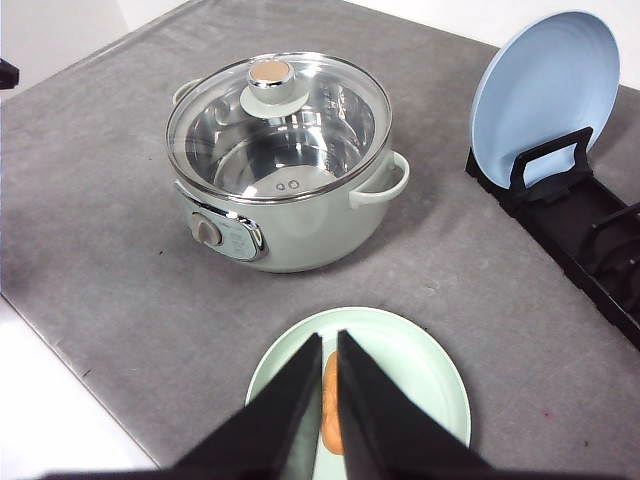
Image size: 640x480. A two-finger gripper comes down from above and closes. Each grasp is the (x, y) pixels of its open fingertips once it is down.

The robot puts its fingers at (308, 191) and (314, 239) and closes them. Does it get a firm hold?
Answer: Yes

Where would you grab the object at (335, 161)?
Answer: [[287, 65], [298, 105]]

